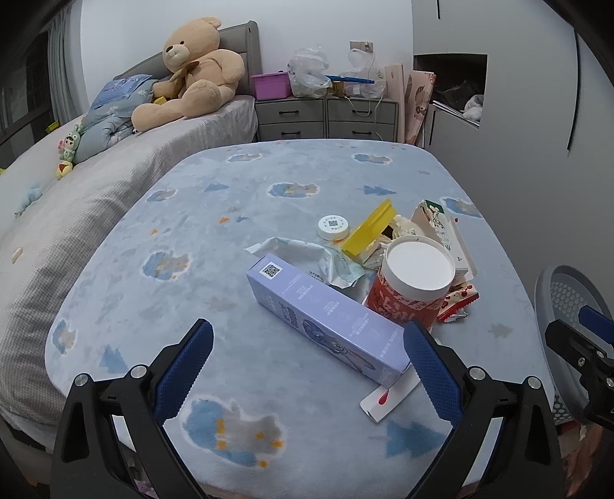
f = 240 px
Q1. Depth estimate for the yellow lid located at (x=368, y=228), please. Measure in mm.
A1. 221

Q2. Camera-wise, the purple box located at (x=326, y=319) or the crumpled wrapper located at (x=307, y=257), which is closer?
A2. purple box

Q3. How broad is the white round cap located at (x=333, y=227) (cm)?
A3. 3.8

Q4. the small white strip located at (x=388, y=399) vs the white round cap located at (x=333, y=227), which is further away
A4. white round cap

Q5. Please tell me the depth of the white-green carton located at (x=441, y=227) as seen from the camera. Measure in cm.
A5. 21.3

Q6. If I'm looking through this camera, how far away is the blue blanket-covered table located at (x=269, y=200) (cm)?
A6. 36.4

